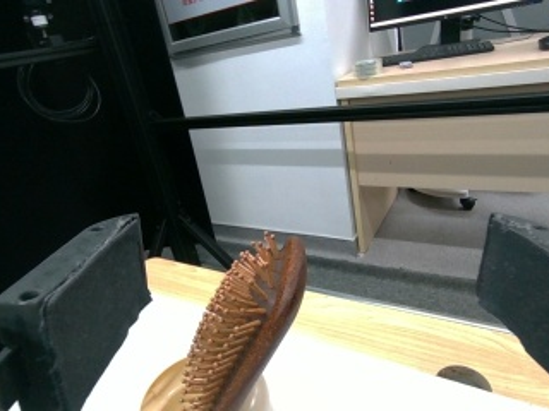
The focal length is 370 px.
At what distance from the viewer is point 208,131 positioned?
66.66 inches

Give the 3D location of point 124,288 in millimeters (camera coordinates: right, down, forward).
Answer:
(-35, 19, 86)

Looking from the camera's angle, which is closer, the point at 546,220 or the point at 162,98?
the point at 162,98

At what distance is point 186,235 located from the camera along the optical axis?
64.14 inches

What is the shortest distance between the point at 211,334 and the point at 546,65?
46.50 inches

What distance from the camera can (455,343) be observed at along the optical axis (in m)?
0.401

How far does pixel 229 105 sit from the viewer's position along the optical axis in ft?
5.087

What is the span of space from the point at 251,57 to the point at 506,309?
145.0cm

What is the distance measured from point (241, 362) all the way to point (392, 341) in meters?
0.280

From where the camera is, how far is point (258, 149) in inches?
62.93

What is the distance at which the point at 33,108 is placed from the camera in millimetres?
1258

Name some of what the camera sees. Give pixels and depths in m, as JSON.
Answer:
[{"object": "brush", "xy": [251, 329], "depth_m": 0.190}]

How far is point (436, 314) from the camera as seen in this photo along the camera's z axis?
1.235 metres

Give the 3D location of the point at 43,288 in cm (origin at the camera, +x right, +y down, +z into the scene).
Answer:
(-4.0, 1.4, 6.4)

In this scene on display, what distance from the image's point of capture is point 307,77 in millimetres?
1330

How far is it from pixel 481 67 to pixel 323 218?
0.801 m

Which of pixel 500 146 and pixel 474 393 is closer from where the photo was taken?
pixel 474 393

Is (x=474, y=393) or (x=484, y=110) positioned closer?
(x=474, y=393)
